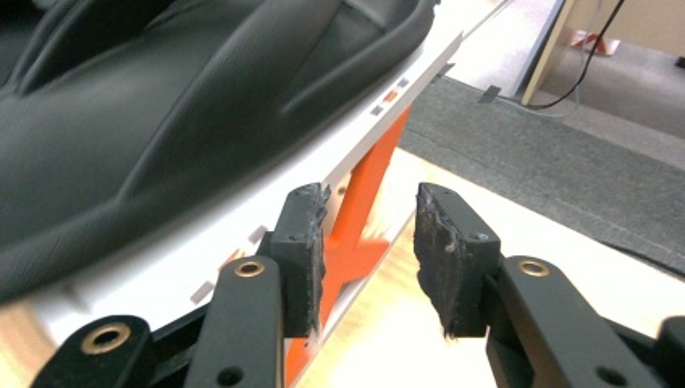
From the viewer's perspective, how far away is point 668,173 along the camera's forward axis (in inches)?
46.77

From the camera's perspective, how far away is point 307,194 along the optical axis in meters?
0.093

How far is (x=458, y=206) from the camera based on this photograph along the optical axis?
3.42 inches

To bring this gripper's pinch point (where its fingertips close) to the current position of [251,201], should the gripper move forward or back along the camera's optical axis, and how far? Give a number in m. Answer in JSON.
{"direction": "forward", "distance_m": 0.025}

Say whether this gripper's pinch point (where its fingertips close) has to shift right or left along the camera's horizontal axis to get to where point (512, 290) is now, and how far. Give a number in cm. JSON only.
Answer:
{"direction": "right", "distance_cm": 2.2}

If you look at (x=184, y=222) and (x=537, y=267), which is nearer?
(x=537, y=267)

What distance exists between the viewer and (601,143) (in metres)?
1.285

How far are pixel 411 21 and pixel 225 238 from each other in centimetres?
14.7

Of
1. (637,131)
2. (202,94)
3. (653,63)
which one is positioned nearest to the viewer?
(202,94)

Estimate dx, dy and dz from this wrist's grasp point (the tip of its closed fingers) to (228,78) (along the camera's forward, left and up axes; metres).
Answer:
(0.005, 0.047, 0.045)

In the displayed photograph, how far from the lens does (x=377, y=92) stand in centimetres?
17.6

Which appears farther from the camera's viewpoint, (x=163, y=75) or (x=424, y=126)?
(x=424, y=126)

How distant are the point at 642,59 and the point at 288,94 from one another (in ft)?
6.974

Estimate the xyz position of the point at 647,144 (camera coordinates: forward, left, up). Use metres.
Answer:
(1.277, -1.118, 0.179)

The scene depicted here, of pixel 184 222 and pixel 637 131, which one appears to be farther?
pixel 637 131

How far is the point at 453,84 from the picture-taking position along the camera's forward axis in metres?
1.531

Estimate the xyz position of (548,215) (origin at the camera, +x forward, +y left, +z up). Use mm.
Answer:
(1094, -647, -70)

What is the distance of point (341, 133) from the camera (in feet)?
0.523

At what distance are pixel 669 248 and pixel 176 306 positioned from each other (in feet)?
4.471

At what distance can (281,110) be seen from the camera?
140 mm

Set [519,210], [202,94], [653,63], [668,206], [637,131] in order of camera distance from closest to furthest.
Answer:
[202,94] < [519,210] < [668,206] < [637,131] < [653,63]

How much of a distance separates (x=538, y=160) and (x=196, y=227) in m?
1.345

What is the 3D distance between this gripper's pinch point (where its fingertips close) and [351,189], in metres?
0.066

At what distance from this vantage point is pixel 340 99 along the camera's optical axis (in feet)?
0.527

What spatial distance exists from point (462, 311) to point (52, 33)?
17.7 centimetres

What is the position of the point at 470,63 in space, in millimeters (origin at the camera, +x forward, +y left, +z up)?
(1625, -599, 602)

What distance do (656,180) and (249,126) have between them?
4.939ft
